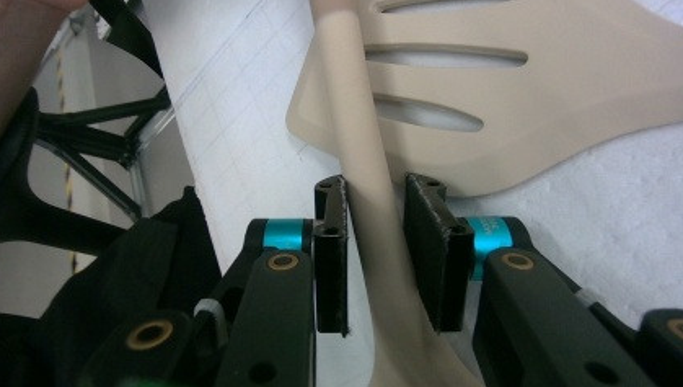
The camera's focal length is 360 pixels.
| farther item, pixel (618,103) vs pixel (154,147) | pixel (154,147) |
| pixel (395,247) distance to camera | 9 centimeters |
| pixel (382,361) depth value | 8 centimeters |
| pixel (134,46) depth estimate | 27 centimeters |
